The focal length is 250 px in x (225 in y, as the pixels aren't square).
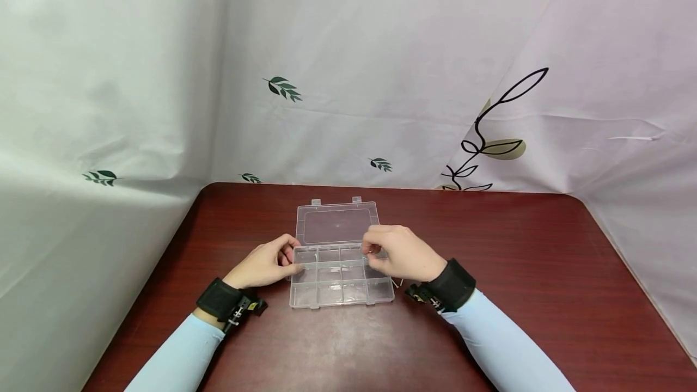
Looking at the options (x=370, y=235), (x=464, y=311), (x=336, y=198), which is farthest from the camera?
(x=336, y=198)

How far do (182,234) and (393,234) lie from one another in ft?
1.603

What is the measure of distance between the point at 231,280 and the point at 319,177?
1.107 ft

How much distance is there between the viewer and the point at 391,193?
2.183 ft

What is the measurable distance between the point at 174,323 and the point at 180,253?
0.152m

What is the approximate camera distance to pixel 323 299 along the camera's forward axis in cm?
48.8

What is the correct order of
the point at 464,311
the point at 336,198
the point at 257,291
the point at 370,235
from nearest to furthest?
1. the point at 464,311
2. the point at 370,235
3. the point at 257,291
4. the point at 336,198

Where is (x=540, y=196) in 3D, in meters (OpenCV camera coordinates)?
(0.500, 0.001, 0.654)

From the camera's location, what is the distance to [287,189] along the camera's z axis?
0.680m

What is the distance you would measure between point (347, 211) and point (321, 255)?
5.45 inches

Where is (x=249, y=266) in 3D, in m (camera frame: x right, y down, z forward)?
(-0.175, 0.138, 0.448)

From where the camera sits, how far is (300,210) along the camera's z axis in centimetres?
62.7

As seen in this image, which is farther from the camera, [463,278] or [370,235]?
[370,235]

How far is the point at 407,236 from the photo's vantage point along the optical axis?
0.395 metres

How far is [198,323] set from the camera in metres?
0.386

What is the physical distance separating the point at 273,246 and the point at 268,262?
38 millimetres

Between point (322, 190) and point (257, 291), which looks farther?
point (322, 190)

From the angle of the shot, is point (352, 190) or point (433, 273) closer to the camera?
point (433, 273)

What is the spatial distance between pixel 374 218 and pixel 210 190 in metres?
0.440

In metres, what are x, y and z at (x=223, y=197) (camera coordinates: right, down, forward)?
(-0.319, 0.002, 0.648)

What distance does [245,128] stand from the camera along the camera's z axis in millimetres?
522

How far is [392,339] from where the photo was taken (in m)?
0.449

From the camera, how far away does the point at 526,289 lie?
48.7 cm
